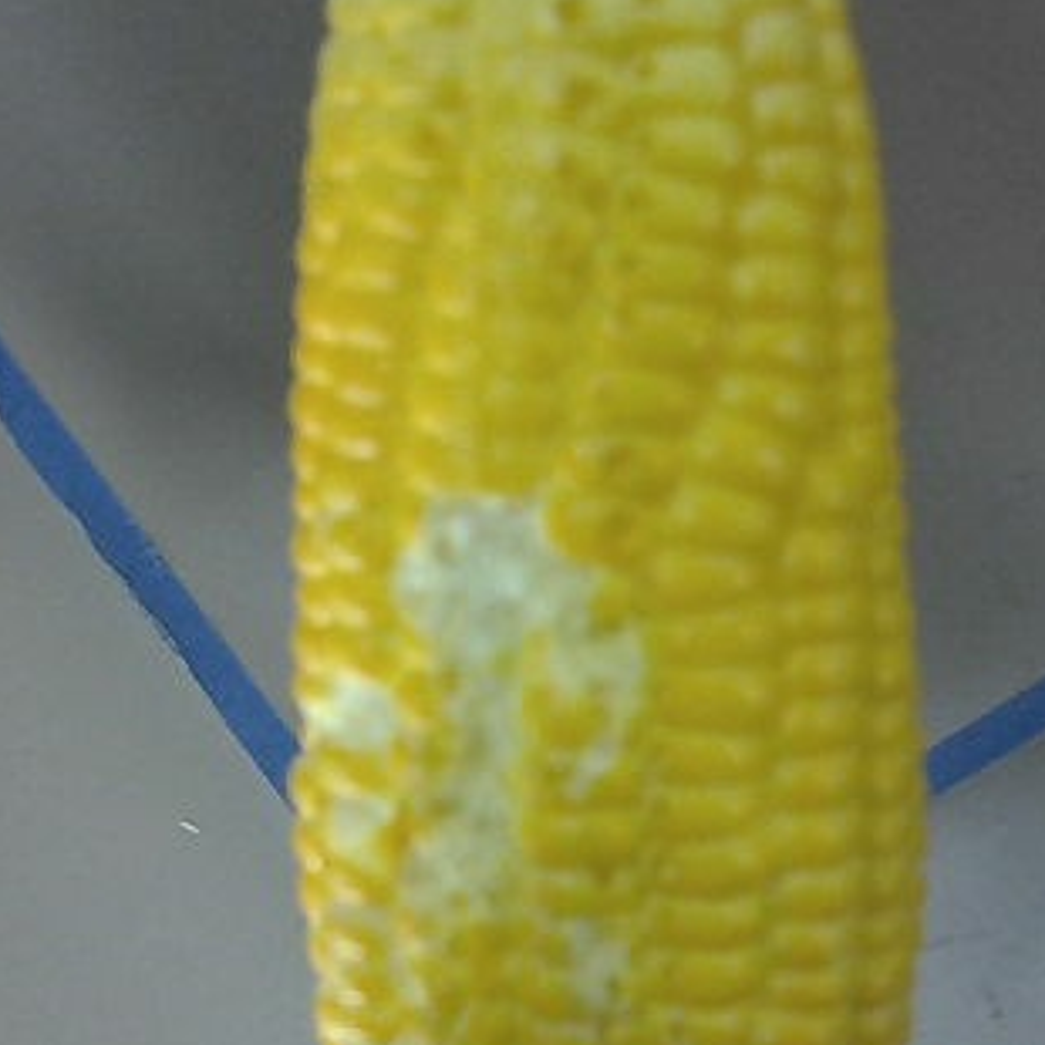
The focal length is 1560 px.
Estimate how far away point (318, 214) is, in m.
0.12
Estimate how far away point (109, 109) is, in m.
0.30
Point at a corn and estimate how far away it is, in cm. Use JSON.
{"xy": [608, 777], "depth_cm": 11.0}
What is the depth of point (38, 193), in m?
0.30
